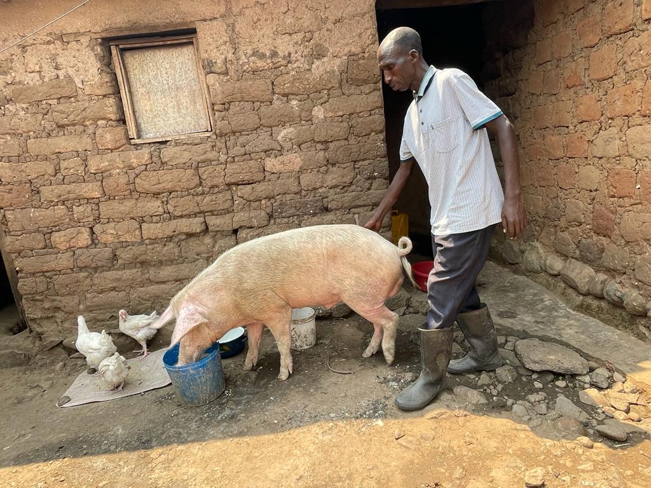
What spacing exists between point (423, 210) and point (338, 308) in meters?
3.54

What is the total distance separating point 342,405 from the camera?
2838 millimetres

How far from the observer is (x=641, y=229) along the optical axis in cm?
318

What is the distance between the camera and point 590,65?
3.48 metres

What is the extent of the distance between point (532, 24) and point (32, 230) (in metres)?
5.65

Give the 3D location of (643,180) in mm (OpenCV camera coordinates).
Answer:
(2524, -508, 3119)

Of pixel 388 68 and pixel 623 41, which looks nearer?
pixel 388 68

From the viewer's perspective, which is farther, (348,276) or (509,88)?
(509,88)

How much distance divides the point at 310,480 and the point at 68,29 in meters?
4.28

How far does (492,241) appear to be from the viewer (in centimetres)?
555

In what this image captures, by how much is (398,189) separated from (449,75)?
1.02 metres

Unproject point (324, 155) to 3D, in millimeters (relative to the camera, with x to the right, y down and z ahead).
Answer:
(-10, -907, 4012)

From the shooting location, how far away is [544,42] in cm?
407

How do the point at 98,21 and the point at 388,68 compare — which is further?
the point at 98,21

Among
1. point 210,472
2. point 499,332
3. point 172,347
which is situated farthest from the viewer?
point 499,332

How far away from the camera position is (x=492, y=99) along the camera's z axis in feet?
17.5

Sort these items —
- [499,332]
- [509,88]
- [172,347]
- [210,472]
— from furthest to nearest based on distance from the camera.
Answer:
[509,88] > [499,332] > [172,347] > [210,472]

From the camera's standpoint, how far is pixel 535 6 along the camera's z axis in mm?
4113

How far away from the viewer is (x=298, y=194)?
409cm

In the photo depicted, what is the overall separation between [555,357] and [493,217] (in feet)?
4.44

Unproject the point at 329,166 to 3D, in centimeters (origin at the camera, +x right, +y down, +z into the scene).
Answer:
(4, -80, 406)

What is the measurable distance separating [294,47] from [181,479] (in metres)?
3.64

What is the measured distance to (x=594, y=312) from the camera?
12.0 feet
